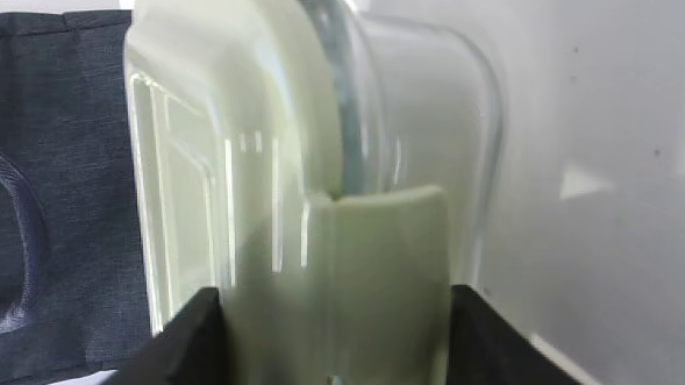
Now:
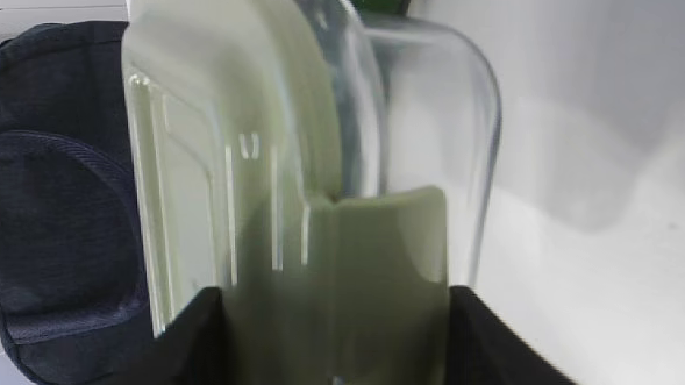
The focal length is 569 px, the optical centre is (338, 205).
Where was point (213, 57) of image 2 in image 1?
moved
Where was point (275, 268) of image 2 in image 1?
moved
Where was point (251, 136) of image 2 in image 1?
moved
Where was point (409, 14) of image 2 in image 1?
hidden
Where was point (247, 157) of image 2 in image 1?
moved
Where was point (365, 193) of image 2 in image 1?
moved
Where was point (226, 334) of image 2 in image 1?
on the gripper
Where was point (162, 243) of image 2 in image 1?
moved
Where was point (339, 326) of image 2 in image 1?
moved
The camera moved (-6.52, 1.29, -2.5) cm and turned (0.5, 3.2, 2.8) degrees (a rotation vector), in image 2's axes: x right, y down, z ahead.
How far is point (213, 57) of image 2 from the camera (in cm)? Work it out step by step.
In image 1: it moved, so can't triangulate
Depth by eye ≈ 10.0 cm
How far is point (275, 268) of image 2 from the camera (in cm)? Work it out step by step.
In image 1: it moved, so can't triangulate
Depth by eye ≈ 9.5 cm
